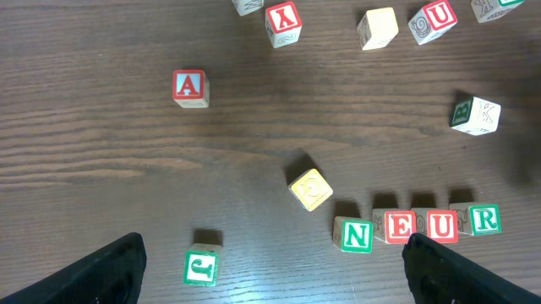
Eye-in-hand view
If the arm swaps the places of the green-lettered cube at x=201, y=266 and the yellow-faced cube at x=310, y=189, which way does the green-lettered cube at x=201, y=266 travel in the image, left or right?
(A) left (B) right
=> (B)
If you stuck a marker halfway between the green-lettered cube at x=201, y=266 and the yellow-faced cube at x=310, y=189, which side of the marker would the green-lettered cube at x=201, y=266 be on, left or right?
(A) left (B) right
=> (A)
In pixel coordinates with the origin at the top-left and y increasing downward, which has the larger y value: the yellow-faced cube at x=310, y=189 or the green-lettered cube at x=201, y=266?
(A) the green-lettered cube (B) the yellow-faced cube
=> (A)
